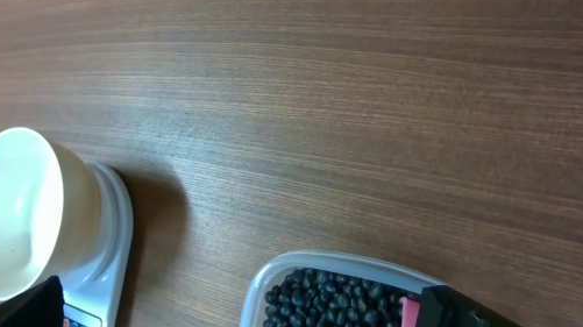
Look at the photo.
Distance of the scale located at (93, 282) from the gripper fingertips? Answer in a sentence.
The gap between the jaw tips and the scale located at (93, 282) is about 35.9 centimetres.
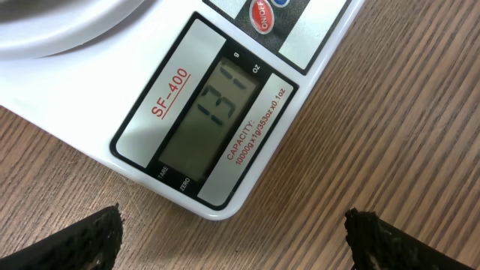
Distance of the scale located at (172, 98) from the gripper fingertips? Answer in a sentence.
The gap between the jaw tips and the scale located at (172, 98) is about 5.6 centimetres.
